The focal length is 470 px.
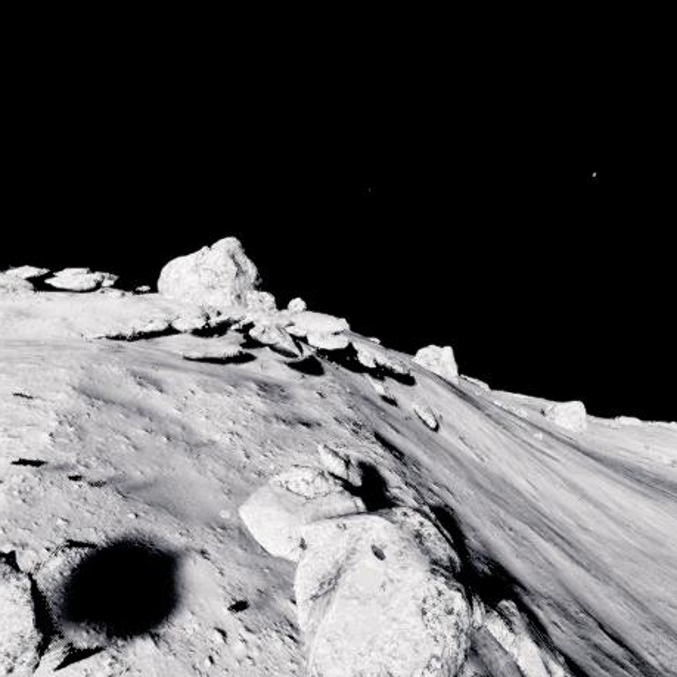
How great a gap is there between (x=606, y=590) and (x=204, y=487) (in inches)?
257

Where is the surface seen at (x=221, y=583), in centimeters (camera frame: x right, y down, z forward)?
(-81, 174, 371)

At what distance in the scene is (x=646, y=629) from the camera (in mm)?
6965

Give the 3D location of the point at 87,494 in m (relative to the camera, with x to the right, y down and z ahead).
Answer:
(-1.92, 1.19, 4.06)

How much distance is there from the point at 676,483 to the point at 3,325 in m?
36.8

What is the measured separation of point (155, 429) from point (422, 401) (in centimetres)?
742

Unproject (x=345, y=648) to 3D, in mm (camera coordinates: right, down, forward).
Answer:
(57, 1534, 2542)

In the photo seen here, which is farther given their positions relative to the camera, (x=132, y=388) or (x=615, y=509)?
(x=615, y=509)

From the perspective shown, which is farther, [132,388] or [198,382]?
[198,382]

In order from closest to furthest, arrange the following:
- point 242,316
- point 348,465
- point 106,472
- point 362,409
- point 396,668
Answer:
1. point 396,668
2. point 106,472
3. point 348,465
4. point 362,409
5. point 242,316

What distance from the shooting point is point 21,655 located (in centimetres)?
231

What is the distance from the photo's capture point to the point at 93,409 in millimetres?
5647

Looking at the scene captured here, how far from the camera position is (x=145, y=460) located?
4.98m

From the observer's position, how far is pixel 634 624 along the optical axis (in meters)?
6.85

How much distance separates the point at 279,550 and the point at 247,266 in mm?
14570

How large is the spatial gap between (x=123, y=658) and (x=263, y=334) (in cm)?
538

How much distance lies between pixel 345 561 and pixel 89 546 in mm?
1747

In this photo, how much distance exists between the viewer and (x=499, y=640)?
3561 millimetres

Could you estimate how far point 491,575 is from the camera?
222 inches

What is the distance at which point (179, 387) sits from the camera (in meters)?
7.16

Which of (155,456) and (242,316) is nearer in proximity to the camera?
(155,456)

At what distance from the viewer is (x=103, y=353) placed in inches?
331

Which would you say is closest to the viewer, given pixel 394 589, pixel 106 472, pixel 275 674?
pixel 394 589
